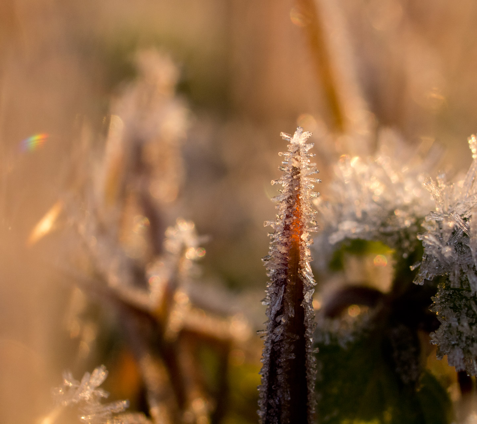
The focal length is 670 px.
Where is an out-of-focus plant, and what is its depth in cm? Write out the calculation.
Position in the image: (372, 303)
Endpoints: (379, 420), (381, 134)
Apparent size = sqrt((381 - 379)**2 + (420 - 134)**2) = 286 px
Real size ~ 3.1 cm
Distance from the camera = focal length * real size / apparent size = 670 * 3.1 / 286 = 7.3 cm
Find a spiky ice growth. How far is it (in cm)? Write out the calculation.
Position in the image: (289, 293)
Endpoints: (285, 422), (299, 127)
Apparent size = sqrt((299 - 285)**2 + (422 - 127)**2) = 295 px
Real size ~ 2.8 cm
Distance from the camera = focal length * real size / apparent size = 670 * 2.8 / 295 = 6.4 cm
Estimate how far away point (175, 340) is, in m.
0.096
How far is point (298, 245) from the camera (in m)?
0.062
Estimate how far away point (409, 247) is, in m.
0.071
